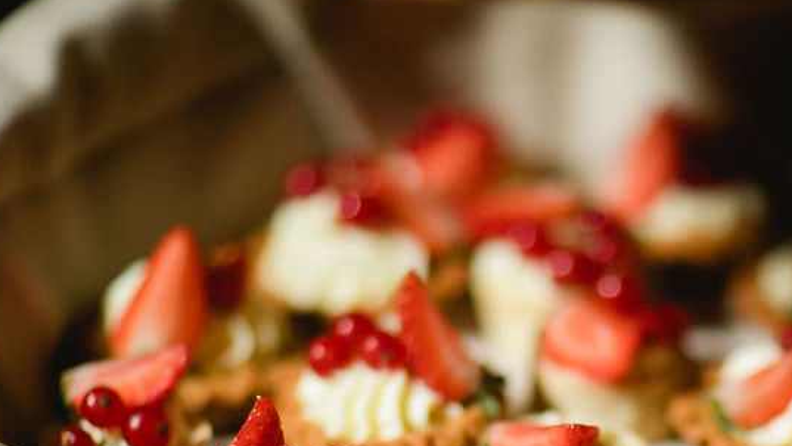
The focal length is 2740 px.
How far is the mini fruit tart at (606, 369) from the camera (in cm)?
67.1
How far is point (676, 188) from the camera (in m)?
0.76
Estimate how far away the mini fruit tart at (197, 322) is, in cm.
66.4
